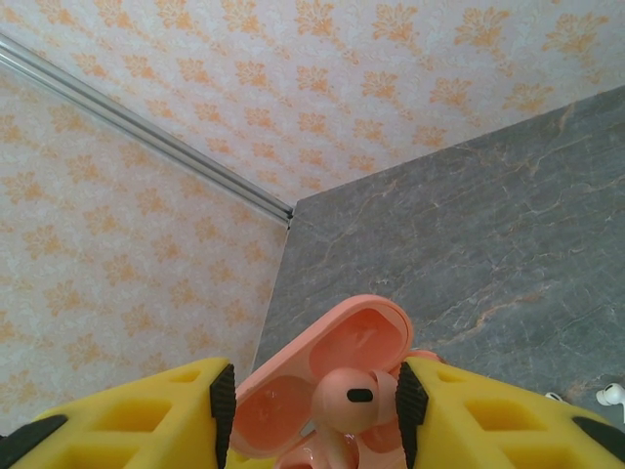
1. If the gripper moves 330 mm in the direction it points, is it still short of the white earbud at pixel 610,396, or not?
No.
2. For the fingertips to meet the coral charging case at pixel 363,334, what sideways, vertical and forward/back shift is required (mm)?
12 right, then 2 up, then 12 forward
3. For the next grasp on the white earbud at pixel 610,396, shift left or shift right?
right
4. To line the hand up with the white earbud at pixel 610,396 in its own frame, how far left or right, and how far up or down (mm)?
250 right, then 195 down
